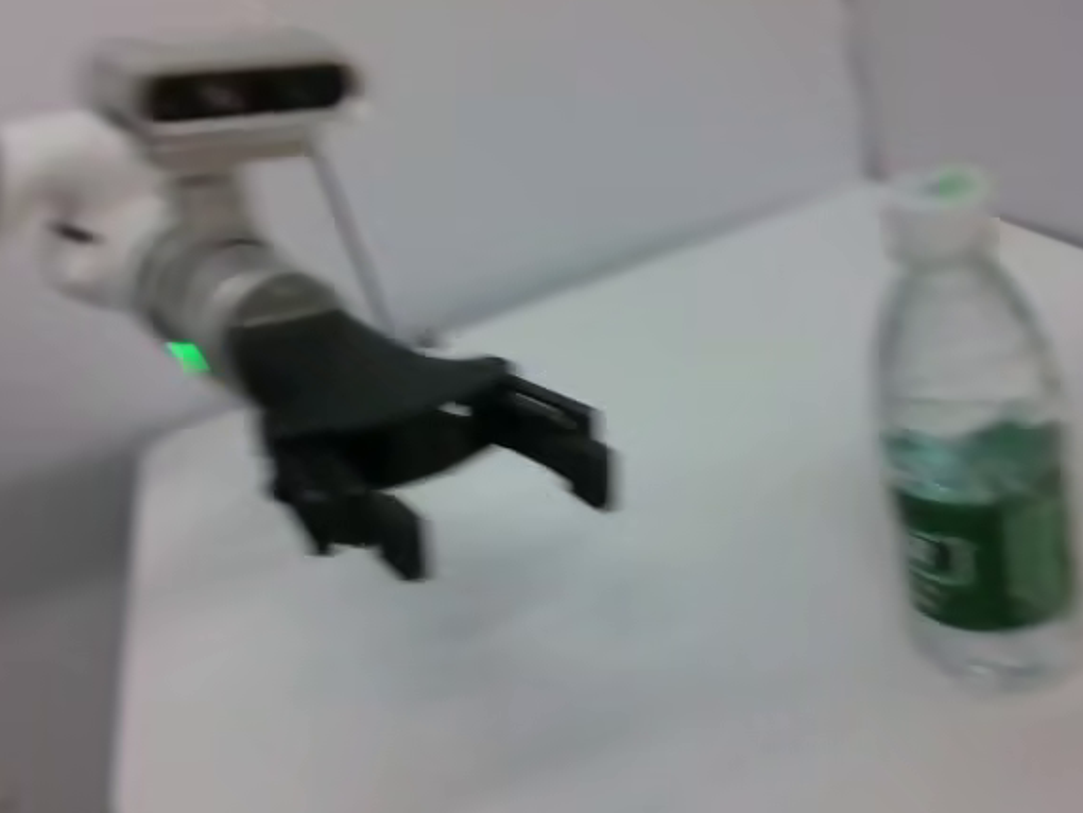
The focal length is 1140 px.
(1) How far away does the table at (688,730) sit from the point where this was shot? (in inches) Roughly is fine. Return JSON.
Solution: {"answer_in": 17}
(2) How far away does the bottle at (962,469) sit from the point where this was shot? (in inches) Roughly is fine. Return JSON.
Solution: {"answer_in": 15}
